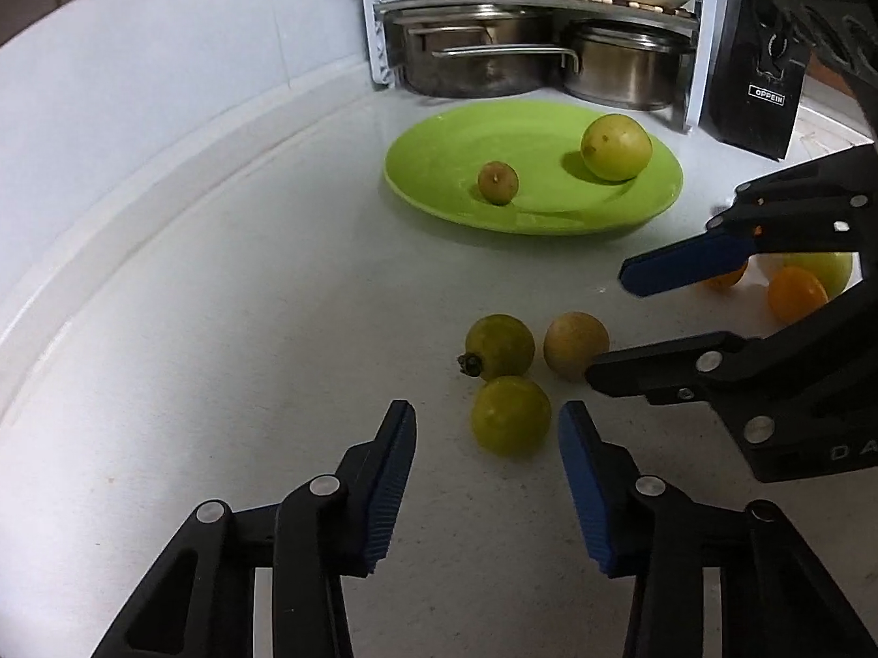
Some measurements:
- Judging by true size rather than image size, which is smaller: the large yellow-green fruit at (616, 147) or the small brownish fruit at (496, 182)?
- The small brownish fruit
- Can you tell me if the green plate at (434, 161) is right or left of the large yellow-green fruit at (616, 147) in this shot?
- Left
- Against the green plate at (434, 161), is the green fruit at (511, 414) nearer to or farther from the camera? Reply closer or farther.
- Closer
- The green fruit at (511, 414) is staying where it is; to get the small brownish fruit at (496, 182) there, must it go farther from the camera or closer to it?
- Closer
